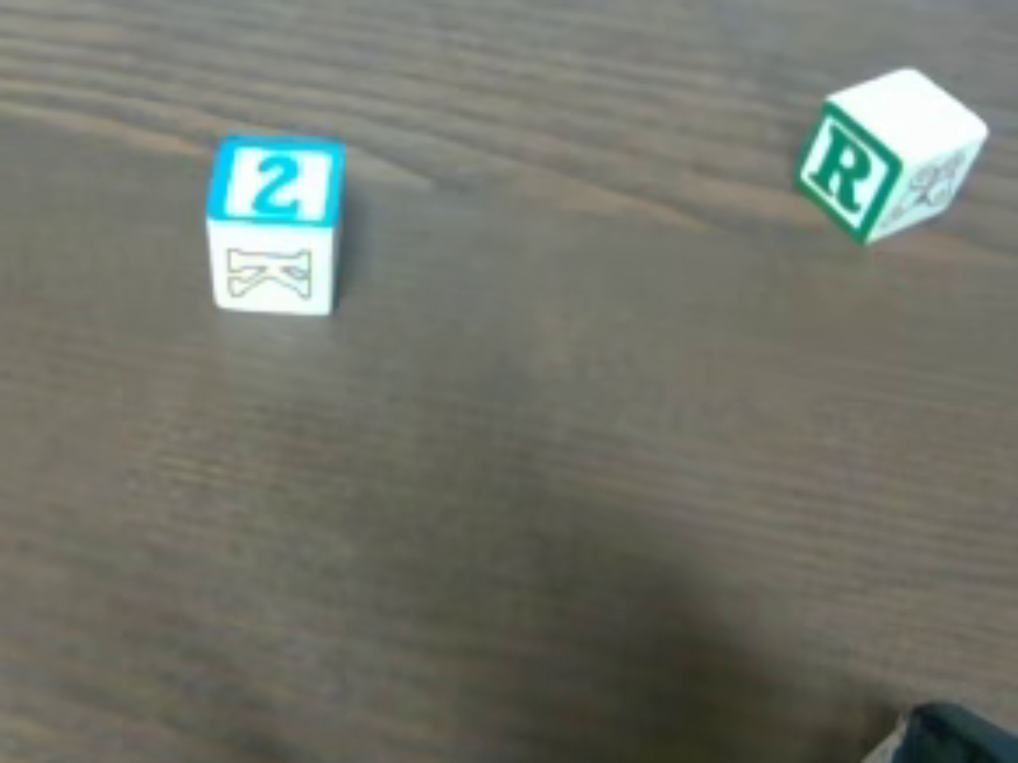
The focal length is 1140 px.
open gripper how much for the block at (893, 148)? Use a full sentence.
The block at (893, 148) has a width of 1.7 inches.

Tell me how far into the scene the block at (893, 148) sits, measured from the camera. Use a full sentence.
Seen from the camera, the block at (893, 148) lies at a depth of 11.1 inches.

